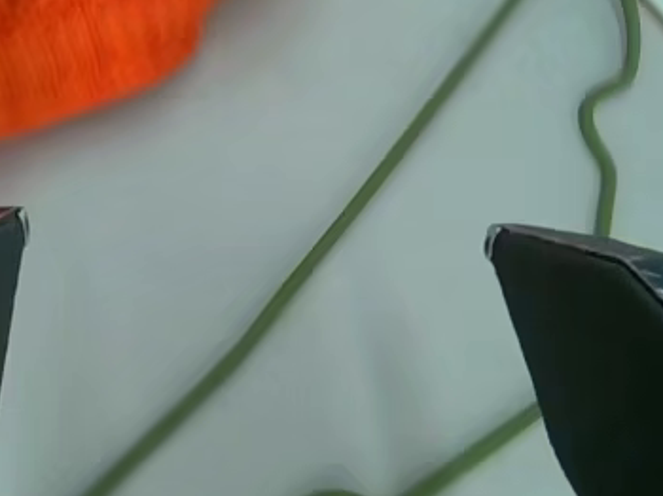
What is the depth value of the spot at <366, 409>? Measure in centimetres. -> 19.7 cm from the camera.
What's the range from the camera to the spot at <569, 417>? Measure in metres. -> The depth is 0.091 m.
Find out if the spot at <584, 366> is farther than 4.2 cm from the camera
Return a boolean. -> True
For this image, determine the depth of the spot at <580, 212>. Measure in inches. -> It's 9.7 in away.
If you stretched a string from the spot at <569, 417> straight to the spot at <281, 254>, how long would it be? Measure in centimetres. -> Close to 11.8 cm.
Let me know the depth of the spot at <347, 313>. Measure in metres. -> It's about 0.204 m away.
